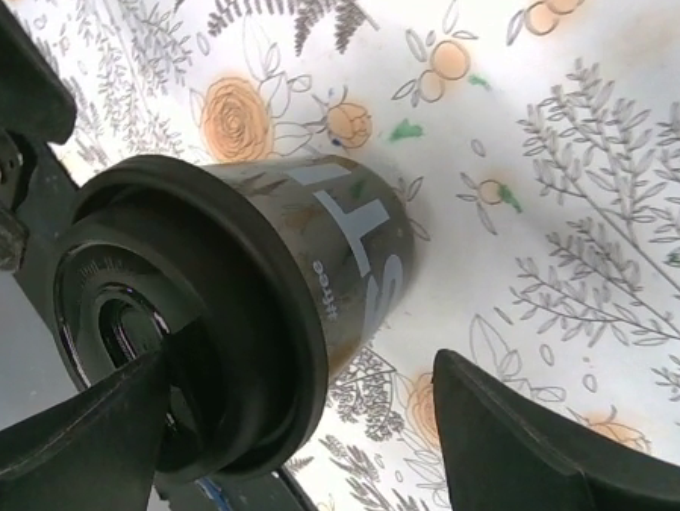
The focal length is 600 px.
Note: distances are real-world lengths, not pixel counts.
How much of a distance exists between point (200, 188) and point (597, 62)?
11.3 centimetres

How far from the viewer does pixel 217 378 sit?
135 millimetres

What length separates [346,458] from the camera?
271 mm

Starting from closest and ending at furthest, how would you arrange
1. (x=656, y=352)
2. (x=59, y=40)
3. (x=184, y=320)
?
(x=184, y=320) < (x=656, y=352) < (x=59, y=40)

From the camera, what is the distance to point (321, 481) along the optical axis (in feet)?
0.94

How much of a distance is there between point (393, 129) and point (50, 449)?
0.519 ft

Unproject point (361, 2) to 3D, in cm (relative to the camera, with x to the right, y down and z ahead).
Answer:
(0.7, -8.4, 20.2)

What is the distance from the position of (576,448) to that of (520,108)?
0.12 m

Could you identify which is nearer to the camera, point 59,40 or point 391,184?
point 391,184

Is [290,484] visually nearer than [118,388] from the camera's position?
No

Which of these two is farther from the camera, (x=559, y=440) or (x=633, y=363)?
(x=633, y=363)

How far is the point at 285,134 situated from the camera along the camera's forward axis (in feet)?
0.78

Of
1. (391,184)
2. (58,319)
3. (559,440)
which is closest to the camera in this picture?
(559,440)

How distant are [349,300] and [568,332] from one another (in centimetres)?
7.9

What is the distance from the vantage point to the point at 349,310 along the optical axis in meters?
0.16

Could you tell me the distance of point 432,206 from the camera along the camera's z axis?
8.24 inches

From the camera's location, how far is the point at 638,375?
0.18 meters

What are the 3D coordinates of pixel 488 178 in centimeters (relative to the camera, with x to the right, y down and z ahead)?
(4.7, -2.4, 19.5)

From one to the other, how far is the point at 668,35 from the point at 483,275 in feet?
0.28

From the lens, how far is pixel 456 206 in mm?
204

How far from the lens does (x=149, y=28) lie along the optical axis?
0.26m

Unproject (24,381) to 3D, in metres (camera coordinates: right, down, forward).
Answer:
(-0.257, 0.102, 0.464)

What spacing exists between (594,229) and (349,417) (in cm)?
13.4
